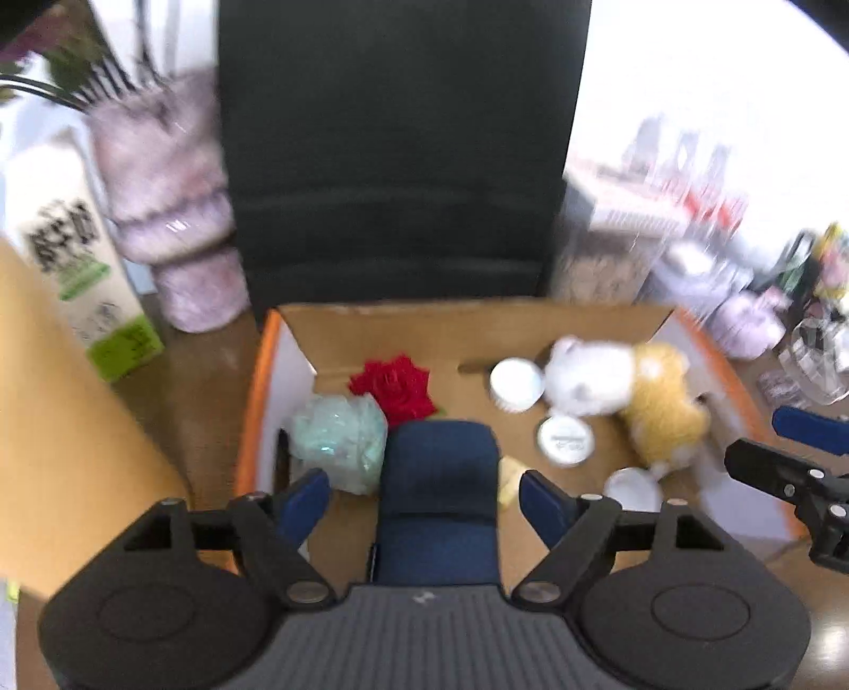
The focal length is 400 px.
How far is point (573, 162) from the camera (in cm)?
28.1
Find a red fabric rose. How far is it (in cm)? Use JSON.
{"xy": [396, 389], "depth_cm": 25.9}
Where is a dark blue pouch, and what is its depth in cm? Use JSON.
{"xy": [439, 477], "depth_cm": 22.1}
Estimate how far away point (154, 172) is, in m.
0.201
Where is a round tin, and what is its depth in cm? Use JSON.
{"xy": [565, 440], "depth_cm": 26.6}
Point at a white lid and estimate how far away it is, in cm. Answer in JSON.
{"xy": [516, 384], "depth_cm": 28.7}
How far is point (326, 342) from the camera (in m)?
0.277
